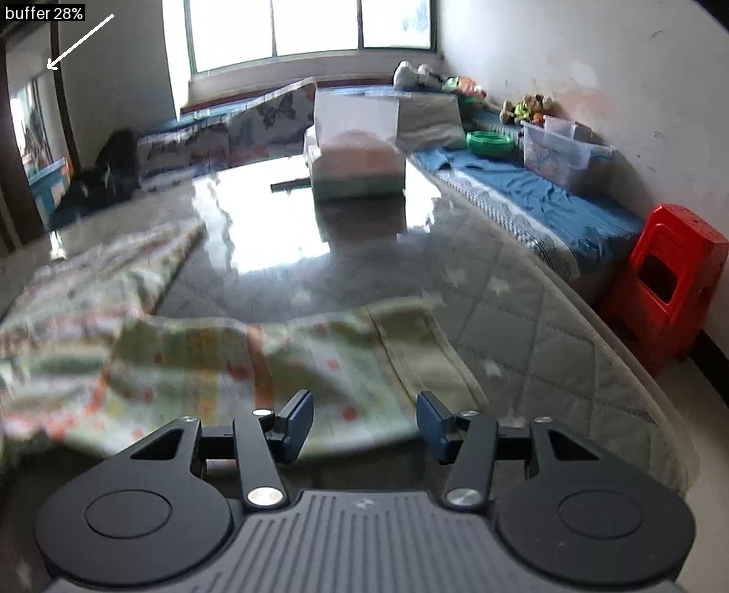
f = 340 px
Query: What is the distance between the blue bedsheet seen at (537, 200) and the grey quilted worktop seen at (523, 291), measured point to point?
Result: 1.141 m.
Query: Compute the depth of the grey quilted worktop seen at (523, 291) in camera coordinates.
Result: 0.257 m.
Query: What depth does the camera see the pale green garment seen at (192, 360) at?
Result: 0.206 m.
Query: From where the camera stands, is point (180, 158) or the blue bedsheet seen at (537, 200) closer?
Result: The blue bedsheet seen at (537, 200).
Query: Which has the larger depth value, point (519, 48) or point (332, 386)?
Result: Point (519, 48).
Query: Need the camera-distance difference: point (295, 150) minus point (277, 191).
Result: 1.237 m.
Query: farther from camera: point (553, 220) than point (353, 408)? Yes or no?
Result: Yes.
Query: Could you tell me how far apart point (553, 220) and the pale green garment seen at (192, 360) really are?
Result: 1.194 m.
